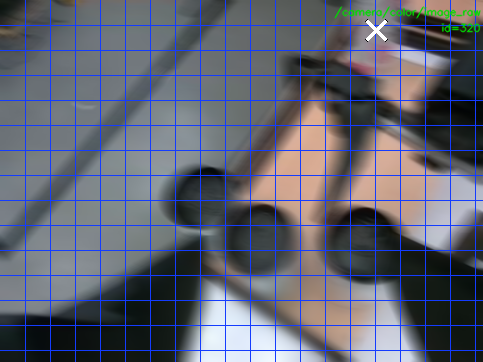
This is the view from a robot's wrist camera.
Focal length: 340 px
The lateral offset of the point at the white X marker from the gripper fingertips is 0.118 m right.
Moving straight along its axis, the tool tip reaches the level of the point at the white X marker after 0.327 m.
